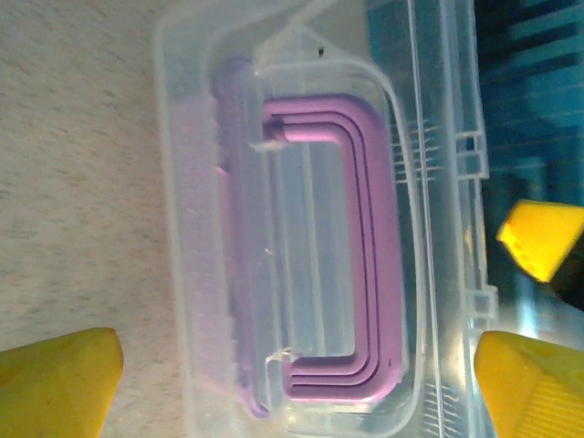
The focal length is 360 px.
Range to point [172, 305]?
Approx. 28.1 centimeters
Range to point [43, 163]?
Approx. 21.2 centimeters
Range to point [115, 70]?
Approx. 25.2 centimeters
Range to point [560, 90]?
Approx. 54.6 centimeters
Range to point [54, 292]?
Approx. 21.4 centimeters
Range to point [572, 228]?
Approx. 23.4 centimeters
